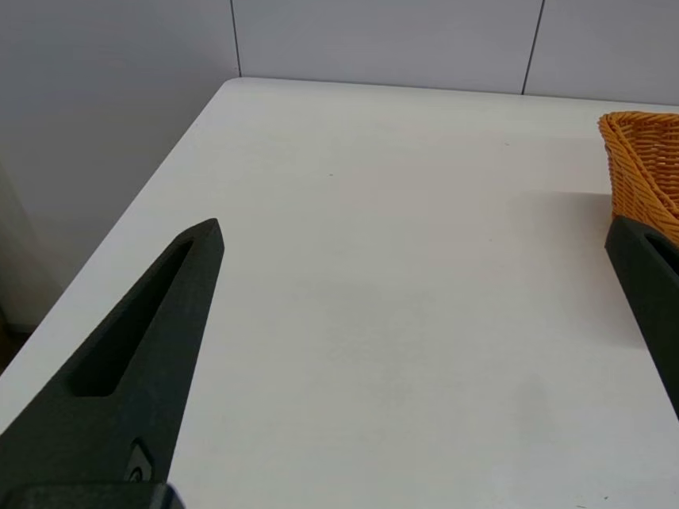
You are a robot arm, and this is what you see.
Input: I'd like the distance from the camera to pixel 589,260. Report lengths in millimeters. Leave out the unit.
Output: 434
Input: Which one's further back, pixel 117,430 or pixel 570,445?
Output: pixel 570,445
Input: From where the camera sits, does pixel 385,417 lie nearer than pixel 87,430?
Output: nope
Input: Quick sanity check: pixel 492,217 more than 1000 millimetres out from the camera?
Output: nope
